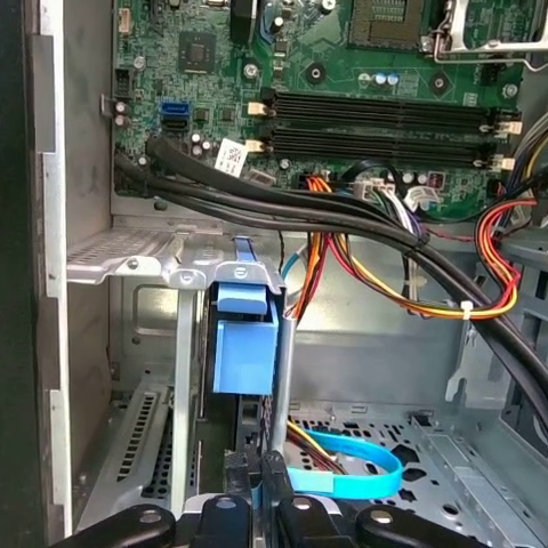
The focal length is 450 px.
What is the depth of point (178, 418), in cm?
16.8
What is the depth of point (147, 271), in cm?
15.2
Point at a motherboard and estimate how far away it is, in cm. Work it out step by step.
Position in the image: (322, 86)
Endpoints: (112, 96), (516, 112)
Span in the image = √((516 − 112)² + (112 − 96)²) = 404 px
True span ≈ 24.1 cm
Distance from the camera = focal length × true span / span in the image = 450 × 24.1 / 404 = 26.8 cm
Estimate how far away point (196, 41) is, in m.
0.27
